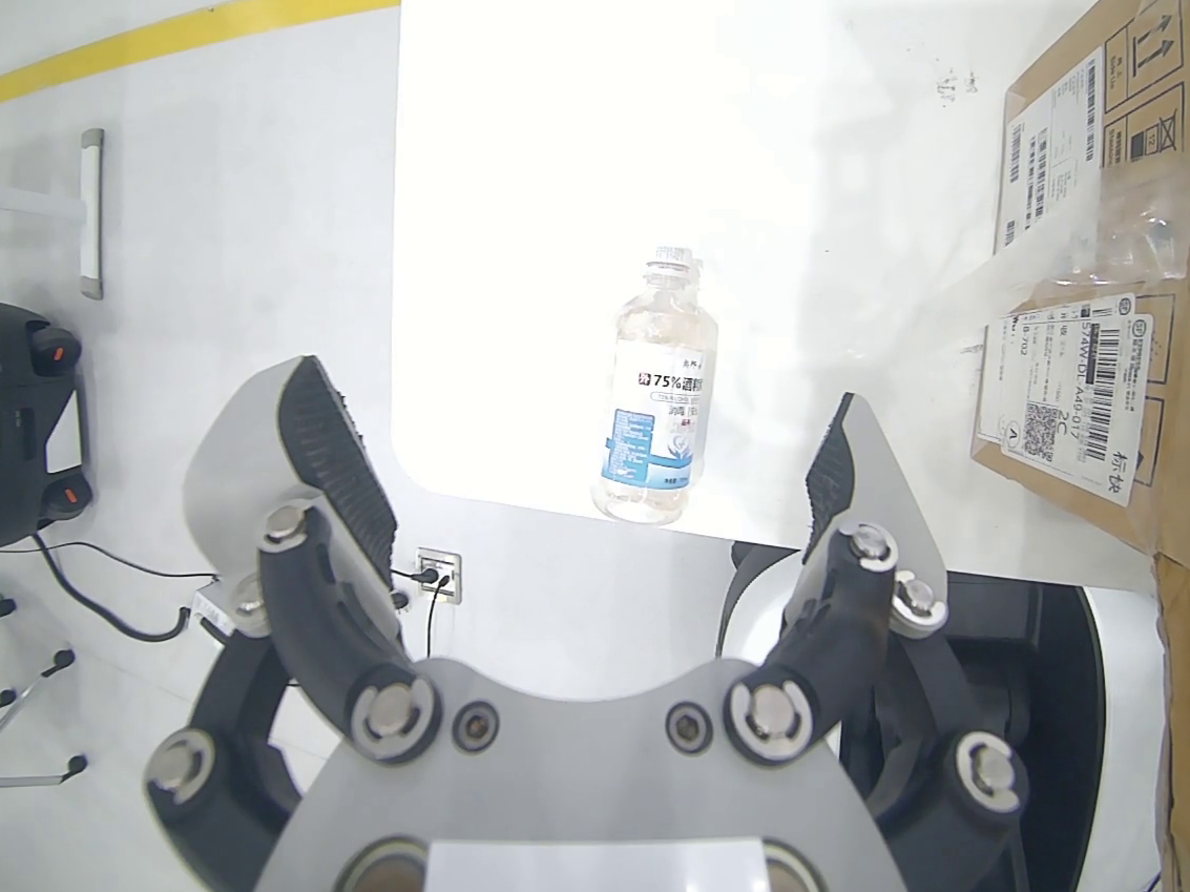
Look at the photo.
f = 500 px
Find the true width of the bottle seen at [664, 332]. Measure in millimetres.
65 millimetres.
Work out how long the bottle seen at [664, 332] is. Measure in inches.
7.0 inches.
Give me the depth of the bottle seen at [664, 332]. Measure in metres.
0.312 metres.
